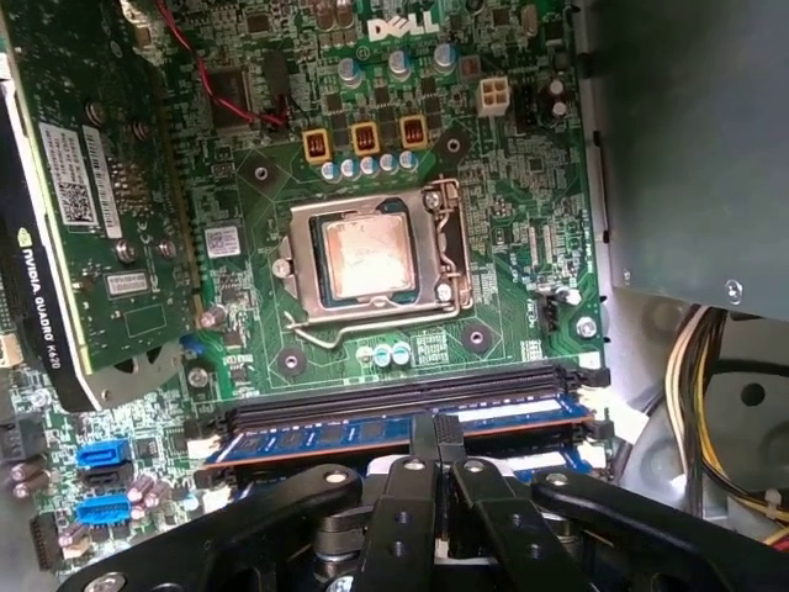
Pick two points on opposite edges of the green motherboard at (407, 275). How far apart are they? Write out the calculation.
Actual span ≈ 17.6 cm
Edges: (69, 285), (595, 270)
Span in the image = √((595 − 69)² + (285 − 270)²) = 526 px
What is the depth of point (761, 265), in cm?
11.4
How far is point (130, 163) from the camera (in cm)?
15.6
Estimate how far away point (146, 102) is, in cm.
17.1
